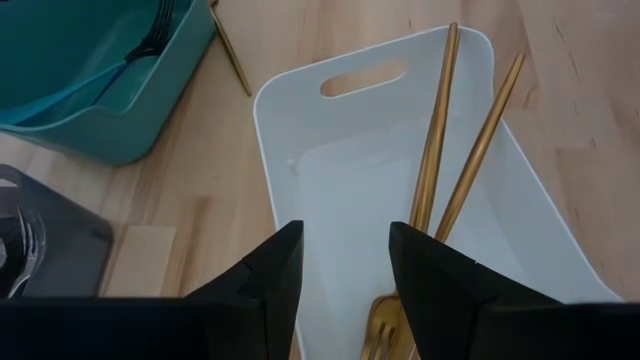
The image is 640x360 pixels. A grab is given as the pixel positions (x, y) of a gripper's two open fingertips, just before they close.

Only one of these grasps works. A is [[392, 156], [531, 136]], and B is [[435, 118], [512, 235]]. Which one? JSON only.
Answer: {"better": "A", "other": "finger_hits_object"}

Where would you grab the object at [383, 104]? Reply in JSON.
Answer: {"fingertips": [[395, 186], [484, 208]]}

